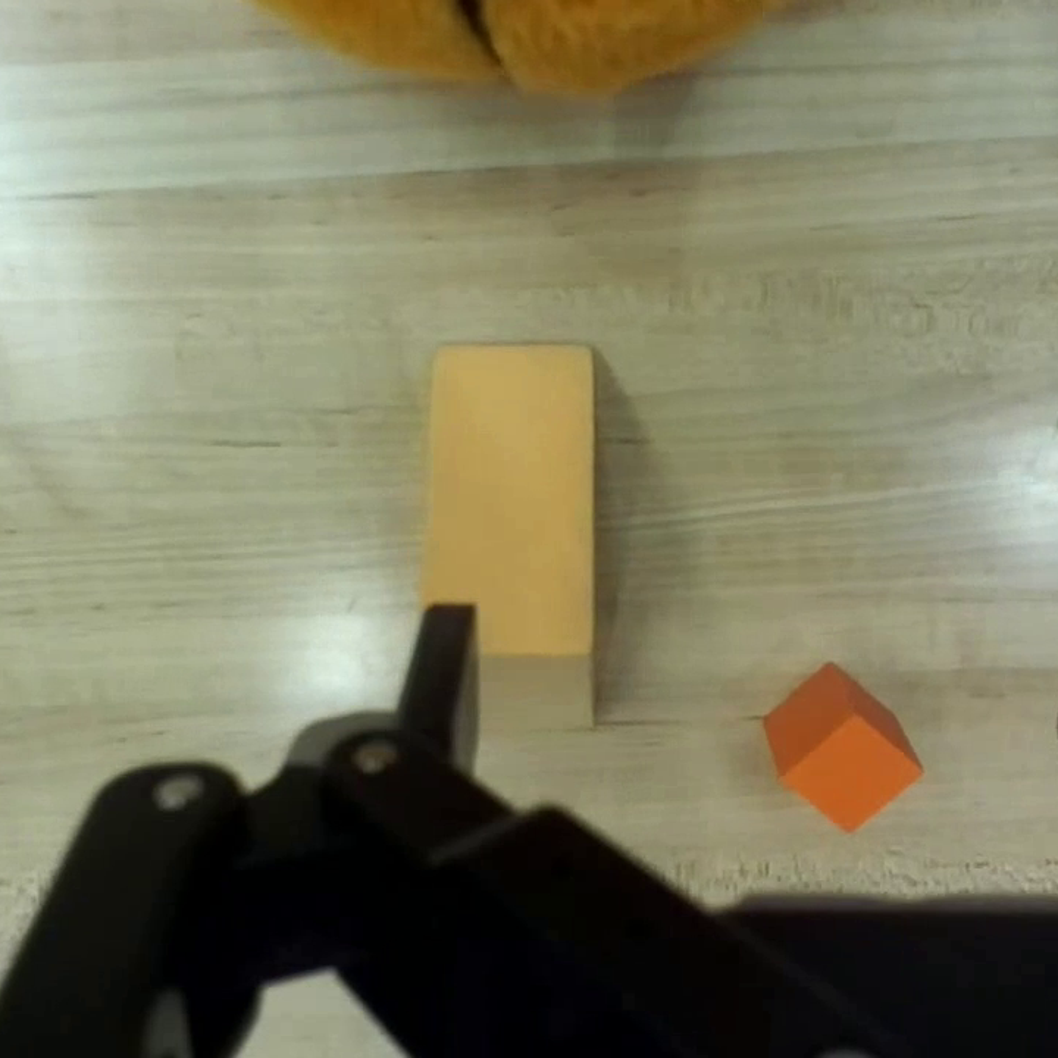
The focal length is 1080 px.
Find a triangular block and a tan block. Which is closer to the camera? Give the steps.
Triangular block: at (842, 748), depth ≈ 26.9 cm
Tan block: at (510, 498), depth ≈ 24.3 cm
Compare the depths: 24.3 < 26.9
Answer: tan block
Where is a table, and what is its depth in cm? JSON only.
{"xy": [2, 589], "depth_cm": 28.3}
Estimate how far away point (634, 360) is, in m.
0.258
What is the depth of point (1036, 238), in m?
0.246
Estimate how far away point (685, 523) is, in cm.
27.4
